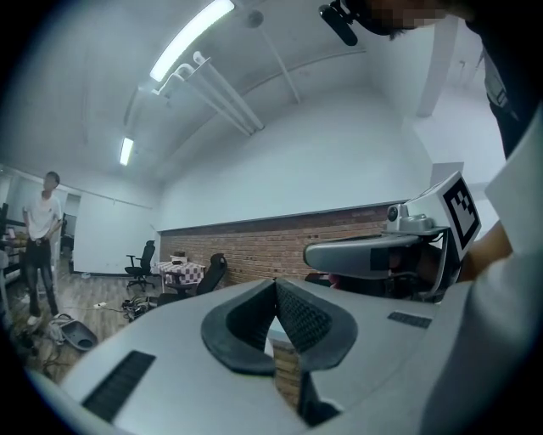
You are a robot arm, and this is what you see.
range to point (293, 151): 1.38 m
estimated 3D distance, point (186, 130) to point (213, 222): 2.04 m
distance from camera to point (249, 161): 1.69 m
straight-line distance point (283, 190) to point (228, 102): 1.35 m
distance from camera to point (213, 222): 1.82 m
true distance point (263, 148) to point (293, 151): 0.47 m
